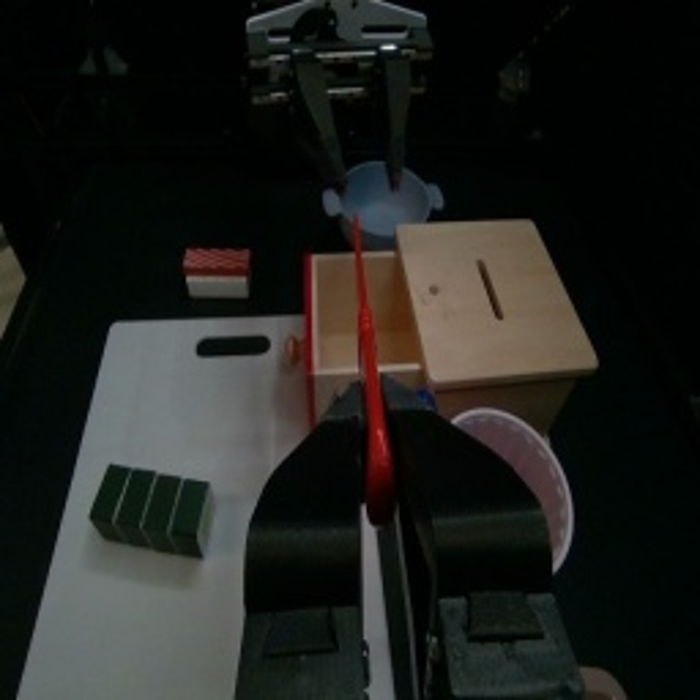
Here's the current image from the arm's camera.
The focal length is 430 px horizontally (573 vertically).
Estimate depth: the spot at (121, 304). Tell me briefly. Roughly 45.8 cm from the viewpoint.
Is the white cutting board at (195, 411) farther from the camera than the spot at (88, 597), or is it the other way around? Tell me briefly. The white cutting board at (195, 411), by depth.
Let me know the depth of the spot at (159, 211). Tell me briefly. Maybe 53.2 cm.
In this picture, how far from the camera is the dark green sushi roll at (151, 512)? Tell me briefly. Close to 32.2 cm.
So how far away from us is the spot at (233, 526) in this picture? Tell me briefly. Roughly 35.6 cm.
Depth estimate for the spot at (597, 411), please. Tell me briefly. Depth: 44.1 cm.
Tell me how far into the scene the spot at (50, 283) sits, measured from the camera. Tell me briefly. Close to 46.5 cm.
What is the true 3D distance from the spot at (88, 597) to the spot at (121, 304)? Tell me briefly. roughly 22.9 cm
